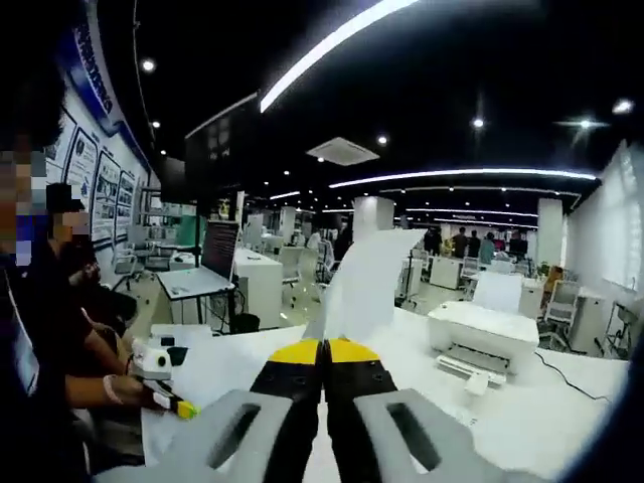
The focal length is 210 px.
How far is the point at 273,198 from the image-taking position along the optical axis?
212.68 inches

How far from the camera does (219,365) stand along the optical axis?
18.24 inches

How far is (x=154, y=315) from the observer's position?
1912 mm

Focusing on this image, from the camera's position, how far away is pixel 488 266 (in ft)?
12.941

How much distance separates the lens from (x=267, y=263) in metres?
2.154

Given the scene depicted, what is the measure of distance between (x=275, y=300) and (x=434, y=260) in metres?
4.338

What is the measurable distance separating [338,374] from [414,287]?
448.4 cm

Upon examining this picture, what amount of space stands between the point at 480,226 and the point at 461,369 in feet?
20.775

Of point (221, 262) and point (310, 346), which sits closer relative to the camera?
point (310, 346)

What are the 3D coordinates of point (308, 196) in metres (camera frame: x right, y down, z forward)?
(-0.380, -1.264, 5.486)

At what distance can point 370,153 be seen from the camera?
308.2 cm

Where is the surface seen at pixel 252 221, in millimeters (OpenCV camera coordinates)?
(-1392, -448, 3995)

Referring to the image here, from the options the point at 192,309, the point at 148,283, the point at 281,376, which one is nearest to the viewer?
the point at 281,376

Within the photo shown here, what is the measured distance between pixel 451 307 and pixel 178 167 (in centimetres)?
196.2

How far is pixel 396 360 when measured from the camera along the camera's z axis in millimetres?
580

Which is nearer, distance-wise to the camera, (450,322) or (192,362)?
(192,362)

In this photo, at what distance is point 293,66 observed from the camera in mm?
1368

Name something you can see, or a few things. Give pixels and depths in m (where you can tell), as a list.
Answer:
- raised sheet (364, 287): 0.151 m
- table (543, 423)
- printer (485, 337): 0.468 m
